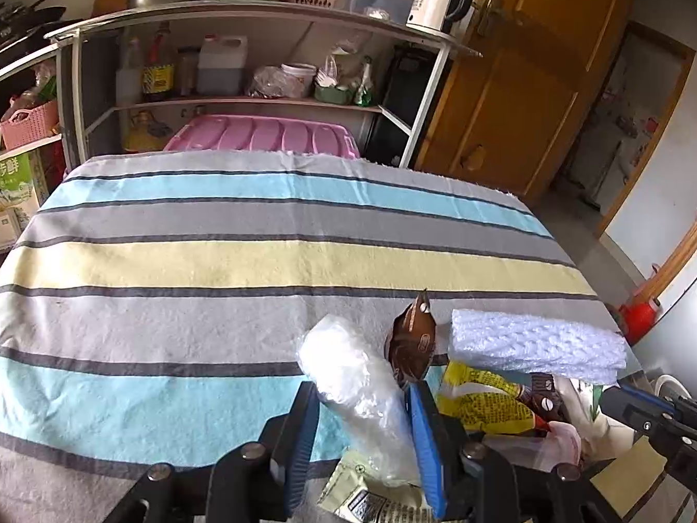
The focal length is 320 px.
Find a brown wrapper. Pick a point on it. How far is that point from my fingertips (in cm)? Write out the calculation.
Where the fingertips would meet: at (361, 391), depth ≈ 13.1 cm
Brown wrapper: at (413, 340), depth ≈ 15.1 cm
Forward = object depth - fingertip depth = 15.1 - 13.1 = 2.0 cm
Right of the fingertips ≈ 2.5 cm
Down from the fingertips ≈ -1.9 cm
Straight-line distance = √(forward² + right² + down²) = √(2.0² + 2.5² + (-1.9)²) = 3.7 cm
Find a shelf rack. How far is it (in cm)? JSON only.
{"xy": [262, 101], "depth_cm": 85.2}
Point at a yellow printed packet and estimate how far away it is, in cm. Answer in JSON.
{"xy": [485, 397], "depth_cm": 14.7}
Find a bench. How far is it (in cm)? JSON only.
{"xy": [211, 262], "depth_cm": 18.5}
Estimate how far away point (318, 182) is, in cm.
27.9
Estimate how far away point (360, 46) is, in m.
0.77
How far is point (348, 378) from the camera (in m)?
0.12
